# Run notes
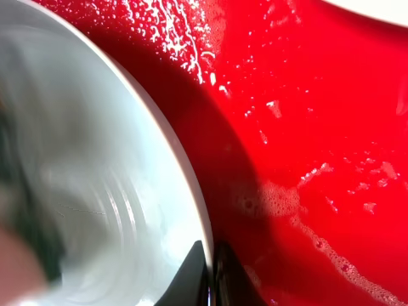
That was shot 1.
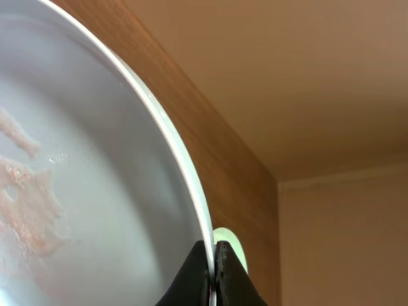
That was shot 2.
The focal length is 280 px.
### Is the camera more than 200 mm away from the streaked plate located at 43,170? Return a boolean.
False

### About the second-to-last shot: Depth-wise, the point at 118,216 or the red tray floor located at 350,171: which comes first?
red tray floor located at 350,171

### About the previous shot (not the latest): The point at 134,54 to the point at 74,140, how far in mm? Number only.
47

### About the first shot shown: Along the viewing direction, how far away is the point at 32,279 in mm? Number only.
137

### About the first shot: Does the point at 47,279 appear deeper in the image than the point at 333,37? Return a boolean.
True

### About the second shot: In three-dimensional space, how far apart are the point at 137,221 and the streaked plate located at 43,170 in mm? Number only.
47

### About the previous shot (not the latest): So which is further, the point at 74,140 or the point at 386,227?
point at 74,140

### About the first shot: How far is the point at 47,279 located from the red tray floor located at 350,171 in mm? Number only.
144

